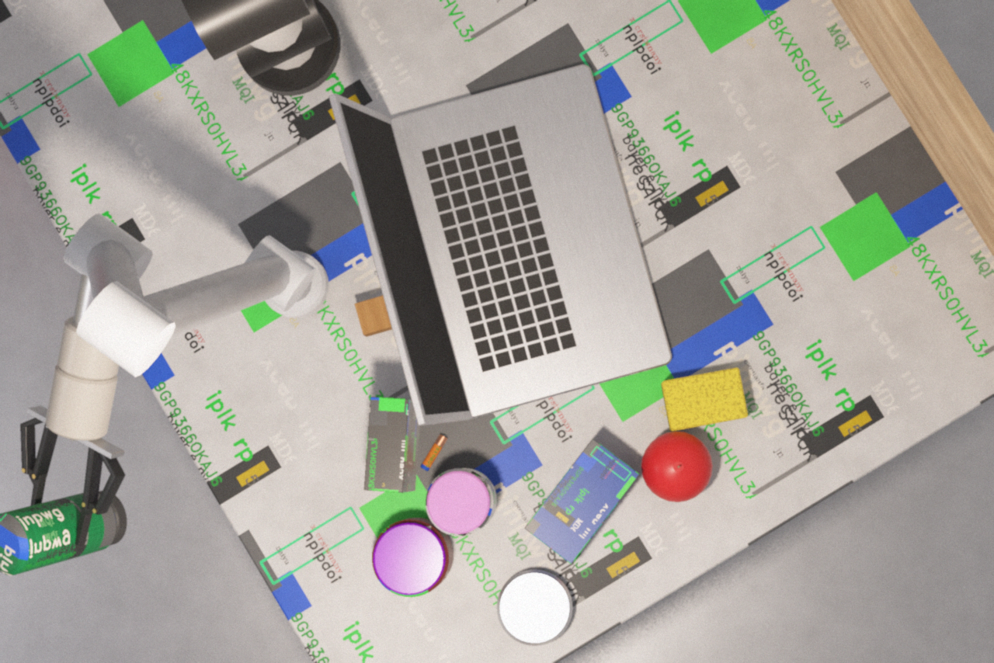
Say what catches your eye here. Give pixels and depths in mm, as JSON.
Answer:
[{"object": "jar", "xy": [411, 557], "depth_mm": 2239}, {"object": "battery", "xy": [433, 452], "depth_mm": 2341}]

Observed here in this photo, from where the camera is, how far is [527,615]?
2.300 m

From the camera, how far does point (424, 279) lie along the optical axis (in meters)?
2.300

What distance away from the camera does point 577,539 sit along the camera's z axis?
89.12 inches

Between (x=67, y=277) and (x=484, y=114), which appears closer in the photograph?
(x=484, y=114)

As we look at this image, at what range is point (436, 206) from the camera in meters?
2.357

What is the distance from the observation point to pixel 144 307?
175.5cm

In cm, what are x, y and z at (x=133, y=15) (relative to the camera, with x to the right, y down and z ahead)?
(-42.4, -36.8, 239.8)

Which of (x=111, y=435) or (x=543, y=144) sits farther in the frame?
(x=111, y=435)

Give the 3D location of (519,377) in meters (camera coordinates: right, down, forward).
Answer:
(0.026, 0.052, 2.341)

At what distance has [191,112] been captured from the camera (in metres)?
2.388

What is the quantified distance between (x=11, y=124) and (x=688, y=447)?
86.8cm

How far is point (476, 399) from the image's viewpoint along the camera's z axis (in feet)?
7.681

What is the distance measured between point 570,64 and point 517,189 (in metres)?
0.158

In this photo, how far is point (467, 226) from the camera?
2.353m

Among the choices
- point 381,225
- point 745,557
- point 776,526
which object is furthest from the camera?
point 745,557

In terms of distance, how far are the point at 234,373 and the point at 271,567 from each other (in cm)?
22.6

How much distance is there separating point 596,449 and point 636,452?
0.289 ft
